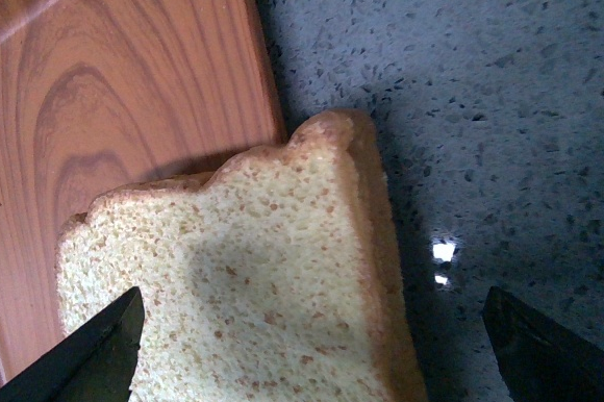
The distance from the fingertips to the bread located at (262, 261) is 13 millimeters.
